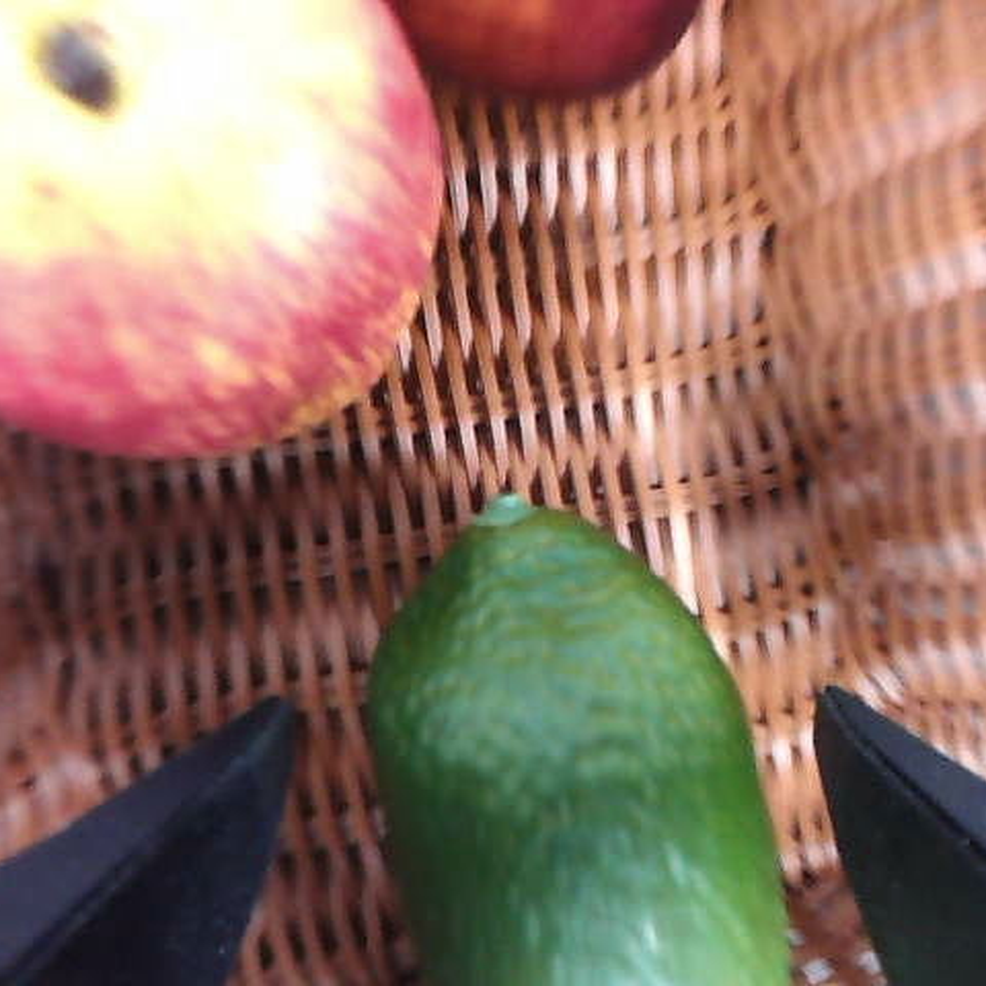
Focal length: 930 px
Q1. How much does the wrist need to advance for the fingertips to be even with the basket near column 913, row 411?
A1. 4.0 cm

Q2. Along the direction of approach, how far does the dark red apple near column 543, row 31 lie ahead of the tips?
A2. 3.2 cm

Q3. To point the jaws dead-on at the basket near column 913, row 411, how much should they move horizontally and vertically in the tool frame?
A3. 5.6 cm to the right; 3.1 cm up

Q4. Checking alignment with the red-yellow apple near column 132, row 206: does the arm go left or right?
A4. left

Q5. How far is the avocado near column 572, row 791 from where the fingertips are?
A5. 1.6 cm

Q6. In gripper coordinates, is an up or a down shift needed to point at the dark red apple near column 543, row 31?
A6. up

